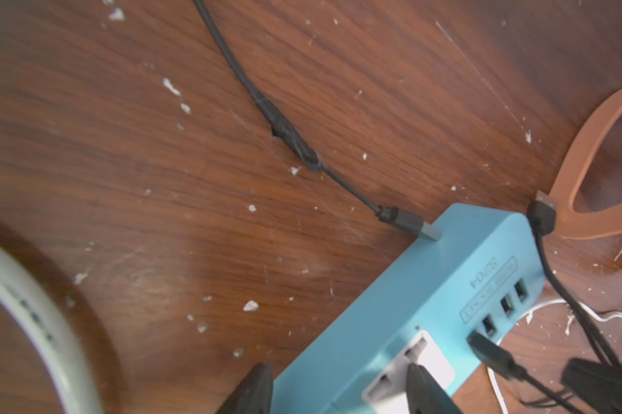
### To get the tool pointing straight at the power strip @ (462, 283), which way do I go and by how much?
52 millimetres right and 22 millimetres up

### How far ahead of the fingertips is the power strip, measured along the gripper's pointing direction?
16 millimetres

